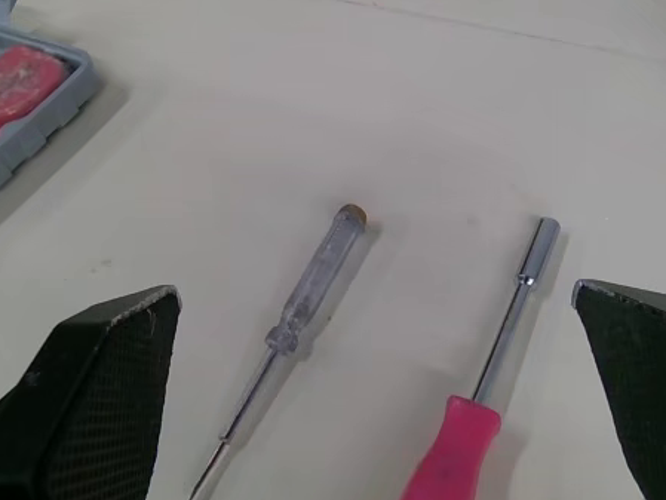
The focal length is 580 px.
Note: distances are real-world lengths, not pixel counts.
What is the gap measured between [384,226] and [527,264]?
0.06 m

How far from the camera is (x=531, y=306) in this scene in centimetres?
22.1

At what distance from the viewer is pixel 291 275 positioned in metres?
0.24

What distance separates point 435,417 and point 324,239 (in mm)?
88

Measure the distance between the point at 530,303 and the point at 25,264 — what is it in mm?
220

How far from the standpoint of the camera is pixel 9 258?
266mm

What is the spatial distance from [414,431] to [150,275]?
0.427 feet

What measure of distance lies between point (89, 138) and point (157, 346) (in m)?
0.25

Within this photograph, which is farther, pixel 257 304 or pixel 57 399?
pixel 257 304

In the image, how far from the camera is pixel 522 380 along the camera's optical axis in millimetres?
204

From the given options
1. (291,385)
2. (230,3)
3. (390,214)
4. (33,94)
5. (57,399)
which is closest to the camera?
(57,399)

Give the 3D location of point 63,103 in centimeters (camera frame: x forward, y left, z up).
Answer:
(30.7, 14.4, 7.8)

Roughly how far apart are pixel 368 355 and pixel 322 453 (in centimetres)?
4.0

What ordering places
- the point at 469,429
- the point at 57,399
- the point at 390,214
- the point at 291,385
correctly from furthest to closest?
the point at 390,214 → the point at 291,385 → the point at 469,429 → the point at 57,399

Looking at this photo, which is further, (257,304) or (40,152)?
(40,152)

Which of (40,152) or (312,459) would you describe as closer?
(312,459)

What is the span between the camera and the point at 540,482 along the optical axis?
0.598 ft

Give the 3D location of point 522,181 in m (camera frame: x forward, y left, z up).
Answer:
(0.257, -0.084, 0.030)

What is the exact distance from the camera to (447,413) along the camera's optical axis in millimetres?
192

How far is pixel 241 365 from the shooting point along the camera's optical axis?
22.3 cm

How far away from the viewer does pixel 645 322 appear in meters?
0.08

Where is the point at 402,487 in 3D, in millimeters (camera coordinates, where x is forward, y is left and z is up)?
(189, -23, -78)

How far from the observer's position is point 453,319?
8.77 inches
